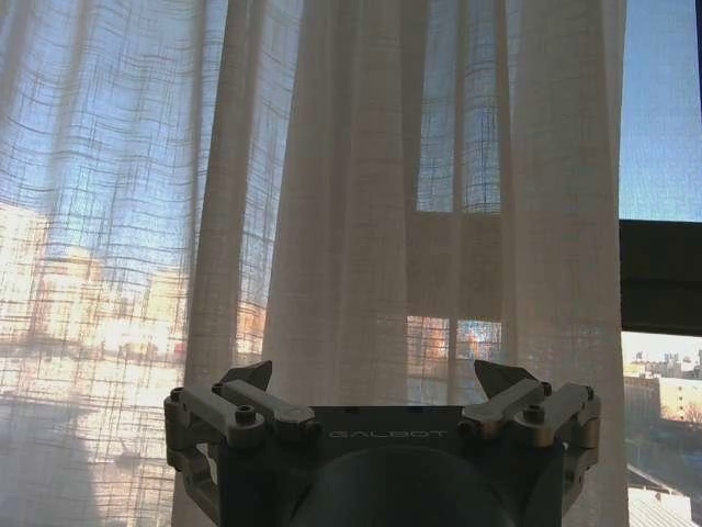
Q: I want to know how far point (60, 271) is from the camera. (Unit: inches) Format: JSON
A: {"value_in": 20.9}
